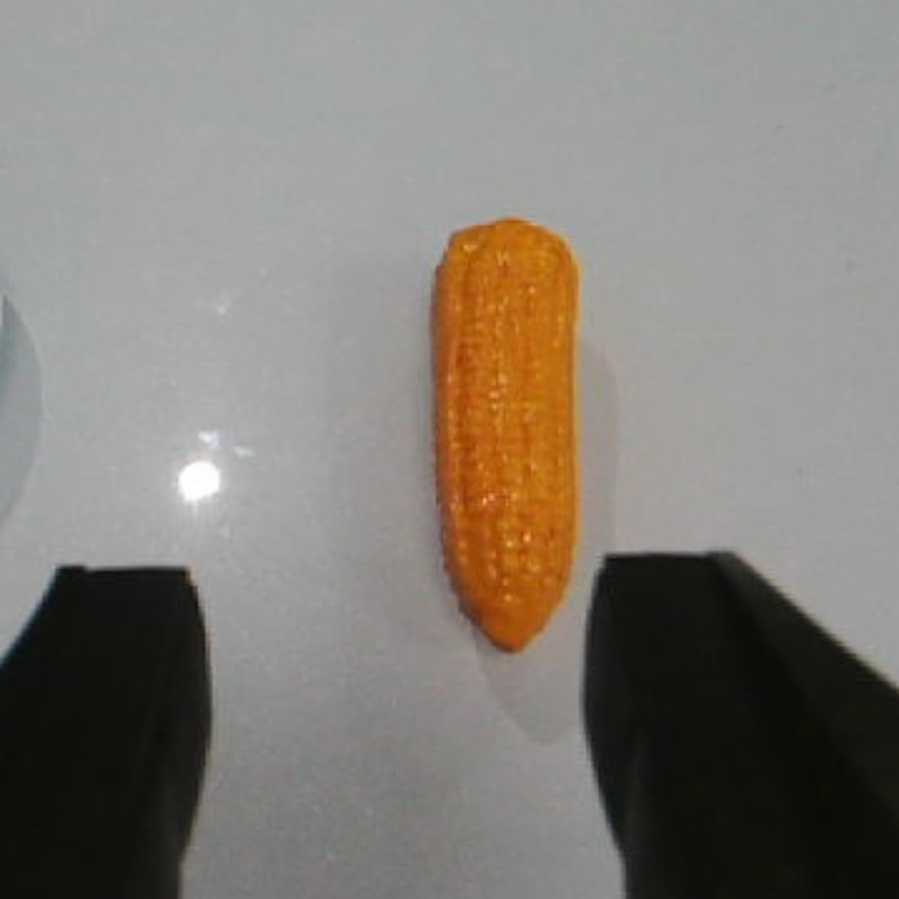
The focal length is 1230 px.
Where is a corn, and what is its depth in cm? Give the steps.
Position in the image: (507, 276)
Opposite edges: (505, 221), (505, 649)
Apparent size = 649 - 221 = 428 px
Physical size ~ 13.1 cm
Depth = focal length * physical size / apparent size = 1230 * 13.1 / 428 = 37.6 cm
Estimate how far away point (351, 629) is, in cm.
35.6
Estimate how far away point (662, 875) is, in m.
0.089
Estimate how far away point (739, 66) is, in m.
0.481
